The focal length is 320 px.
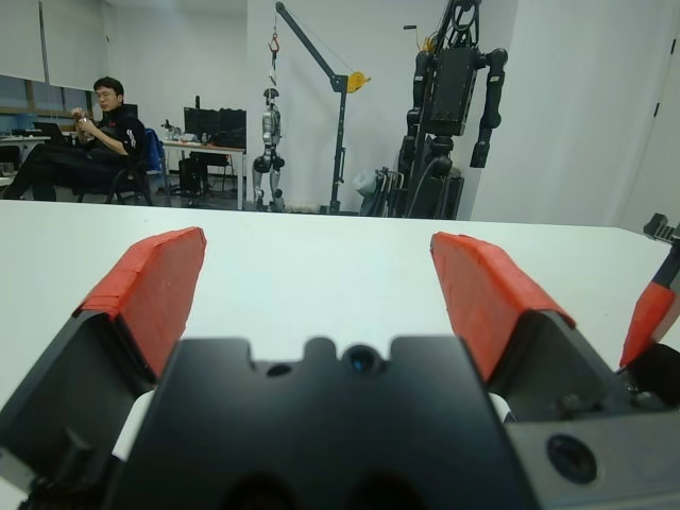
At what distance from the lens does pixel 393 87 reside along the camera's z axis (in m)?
2.778

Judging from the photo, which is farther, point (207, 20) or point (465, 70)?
point (207, 20)

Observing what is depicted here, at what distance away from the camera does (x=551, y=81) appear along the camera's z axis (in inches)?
92.70

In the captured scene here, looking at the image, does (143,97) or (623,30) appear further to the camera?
(143,97)

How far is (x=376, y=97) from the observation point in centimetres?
281.2

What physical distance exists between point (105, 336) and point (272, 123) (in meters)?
2.670

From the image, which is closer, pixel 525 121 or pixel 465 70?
pixel 465 70

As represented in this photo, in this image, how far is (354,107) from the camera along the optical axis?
285.0 cm

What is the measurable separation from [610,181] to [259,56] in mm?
3079

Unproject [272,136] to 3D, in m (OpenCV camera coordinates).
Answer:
(-0.369, -1.024, 2.505)

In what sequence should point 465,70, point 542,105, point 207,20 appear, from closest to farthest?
point 465,70 < point 542,105 < point 207,20

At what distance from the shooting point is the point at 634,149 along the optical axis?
2489 mm

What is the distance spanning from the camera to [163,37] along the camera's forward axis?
11.446 ft

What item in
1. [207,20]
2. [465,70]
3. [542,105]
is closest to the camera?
[465,70]

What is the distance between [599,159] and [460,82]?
68.05 inches

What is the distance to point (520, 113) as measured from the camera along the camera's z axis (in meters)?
2.440

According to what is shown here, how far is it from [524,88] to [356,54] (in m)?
1.349

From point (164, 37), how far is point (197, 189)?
1.717 metres

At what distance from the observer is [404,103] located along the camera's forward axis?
2.816m

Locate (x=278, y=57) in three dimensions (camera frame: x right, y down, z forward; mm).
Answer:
(-345, -1775, 2706)

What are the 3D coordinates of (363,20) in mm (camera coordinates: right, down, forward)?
(365, -2033, 2622)

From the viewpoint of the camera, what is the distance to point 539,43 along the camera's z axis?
2.274m

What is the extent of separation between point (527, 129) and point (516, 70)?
1.419 feet
